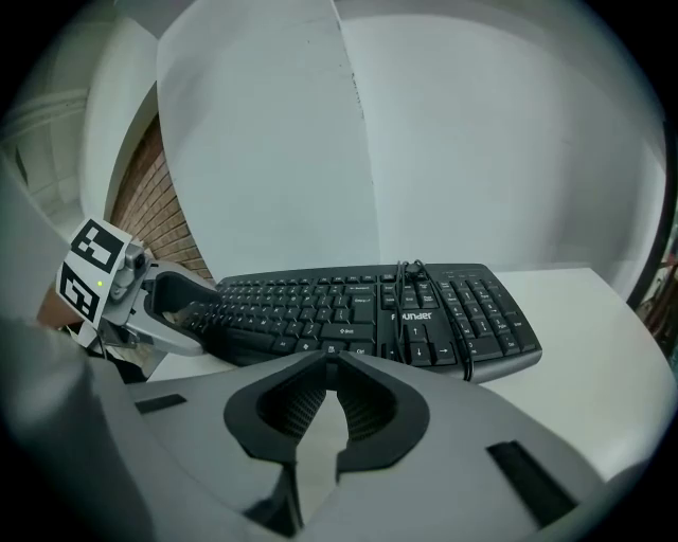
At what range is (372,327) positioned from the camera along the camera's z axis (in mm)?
137

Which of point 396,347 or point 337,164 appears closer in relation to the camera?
point 396,347

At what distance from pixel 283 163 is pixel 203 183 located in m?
0.184

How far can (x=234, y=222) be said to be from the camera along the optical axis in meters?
0.251

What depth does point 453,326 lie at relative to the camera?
4.84 inches

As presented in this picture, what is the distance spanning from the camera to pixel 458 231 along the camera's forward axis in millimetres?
177

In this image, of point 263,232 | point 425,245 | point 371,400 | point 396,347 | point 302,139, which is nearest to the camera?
point 371,400

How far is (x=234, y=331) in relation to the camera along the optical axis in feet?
0.506

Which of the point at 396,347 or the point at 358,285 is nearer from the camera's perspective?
the point at 396,347

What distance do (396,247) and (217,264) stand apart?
0.390 m

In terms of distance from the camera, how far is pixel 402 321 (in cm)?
13.4

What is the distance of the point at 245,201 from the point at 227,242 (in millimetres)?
111

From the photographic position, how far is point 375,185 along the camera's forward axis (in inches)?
6.82

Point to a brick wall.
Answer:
(160, 213)

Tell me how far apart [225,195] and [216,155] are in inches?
2.75

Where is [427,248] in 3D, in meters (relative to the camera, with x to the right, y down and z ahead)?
(0.119, -0.032, 0.199)

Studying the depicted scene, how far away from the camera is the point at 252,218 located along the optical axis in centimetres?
23.7

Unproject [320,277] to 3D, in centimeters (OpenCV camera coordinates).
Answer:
(-2.4, 0.8, 20.0)
